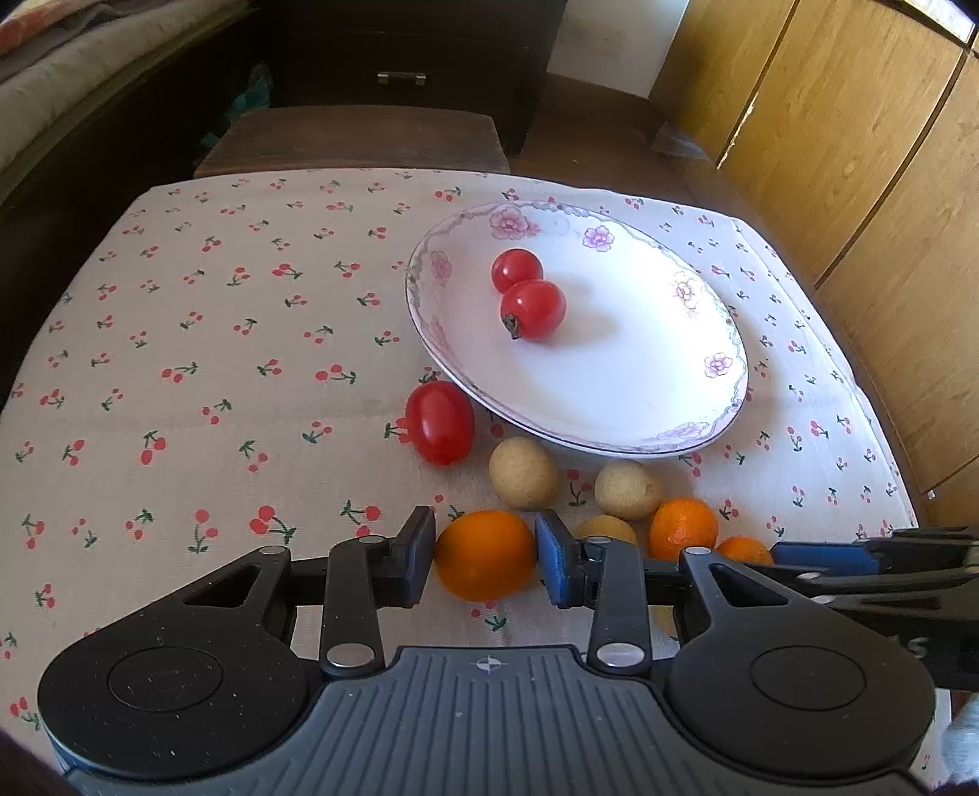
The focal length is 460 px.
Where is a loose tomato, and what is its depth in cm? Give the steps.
Pixel: (439, 422)
Edges: (439, 381), (439, 465)
Span in pixels = 465 − 381 = 84 px
True span ≈ 3.4 cm
Depth = focal length × true span / span in pixels = 460 × 3.4 / 84 = 18.6 cm
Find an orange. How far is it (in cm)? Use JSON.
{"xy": [484, 554], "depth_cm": 13.4}
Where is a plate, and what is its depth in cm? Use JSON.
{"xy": [661, 380], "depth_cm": 23.7}
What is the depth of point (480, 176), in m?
0.33
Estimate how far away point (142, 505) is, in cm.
14.8
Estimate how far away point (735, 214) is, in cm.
85.4
